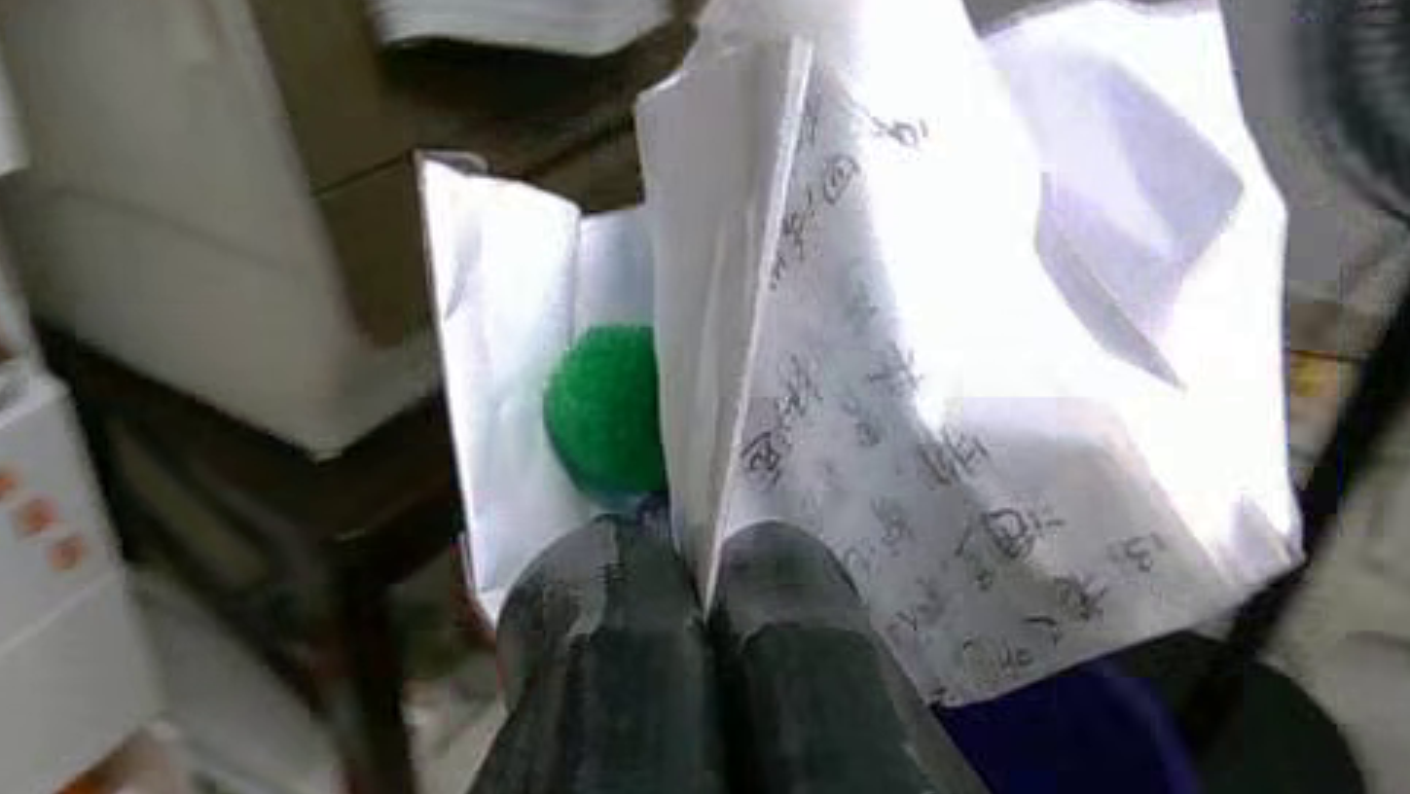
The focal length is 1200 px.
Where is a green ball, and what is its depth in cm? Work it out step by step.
Pixel: (605, 383)
Edge pixels: (594, 329), (609, 492)
Size in pixels = sqrt((609 - 594)^2 + (492 - 329)^2) = 164 px
True size ≈ 1.7 cm
Distance = focal length * true size / size in pixels = 1200 * 1.7 / 164 = 12.4 cm
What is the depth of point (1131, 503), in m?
0.104
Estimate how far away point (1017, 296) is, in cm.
10.8
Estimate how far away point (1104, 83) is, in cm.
11.9
